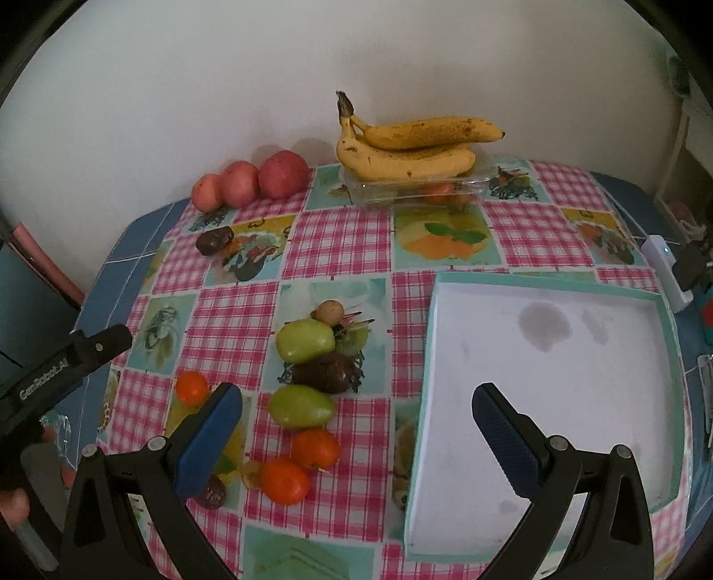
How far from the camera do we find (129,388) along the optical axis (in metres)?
0.266

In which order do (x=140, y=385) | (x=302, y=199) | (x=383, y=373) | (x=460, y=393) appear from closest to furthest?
1. (x=460, y=393)
2. (x=383, y=373)
3. (x=140, y=385)
4. (x=302, y=199)

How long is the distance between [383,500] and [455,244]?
10.13 inches

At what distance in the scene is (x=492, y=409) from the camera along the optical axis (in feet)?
0.272

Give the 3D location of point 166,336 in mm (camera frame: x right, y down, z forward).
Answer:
(-248, 39, 298)

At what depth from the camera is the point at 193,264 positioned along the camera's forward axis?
0.351m

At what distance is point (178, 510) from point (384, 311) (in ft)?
0.768

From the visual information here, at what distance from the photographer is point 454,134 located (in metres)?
0.266

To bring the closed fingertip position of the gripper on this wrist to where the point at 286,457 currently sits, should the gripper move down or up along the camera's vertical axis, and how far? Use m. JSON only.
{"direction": "down", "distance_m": 0.081}

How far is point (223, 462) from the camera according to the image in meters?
0.206

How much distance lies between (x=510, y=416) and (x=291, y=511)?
198 mm

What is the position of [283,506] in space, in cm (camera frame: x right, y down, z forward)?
(-6.0, 16.8, 18.0)

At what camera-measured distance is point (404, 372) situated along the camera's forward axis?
22.5 centimetres

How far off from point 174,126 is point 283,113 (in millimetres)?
235

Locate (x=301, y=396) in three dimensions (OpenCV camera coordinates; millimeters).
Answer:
(-41, 69, 198)

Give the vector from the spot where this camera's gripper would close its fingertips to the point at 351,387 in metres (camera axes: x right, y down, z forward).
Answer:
(-0.004, 0.032, 0.098)

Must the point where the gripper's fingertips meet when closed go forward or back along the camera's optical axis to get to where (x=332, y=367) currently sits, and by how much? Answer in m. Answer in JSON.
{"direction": "forward", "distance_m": 0.078}

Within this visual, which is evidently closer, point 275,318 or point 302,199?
point 275,318

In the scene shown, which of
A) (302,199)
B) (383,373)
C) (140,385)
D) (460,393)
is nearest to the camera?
(460,393)

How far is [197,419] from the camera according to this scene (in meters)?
0.073

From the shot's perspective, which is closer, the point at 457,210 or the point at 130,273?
the point at 457,210

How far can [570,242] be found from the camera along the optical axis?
248 millimetres

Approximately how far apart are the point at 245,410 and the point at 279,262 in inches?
6.83

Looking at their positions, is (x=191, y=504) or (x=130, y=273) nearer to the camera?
(x=191, y=504)

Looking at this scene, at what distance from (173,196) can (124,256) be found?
0.182 metres

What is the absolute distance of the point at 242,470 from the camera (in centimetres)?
18.2

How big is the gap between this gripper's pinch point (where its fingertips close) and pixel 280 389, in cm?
10.3
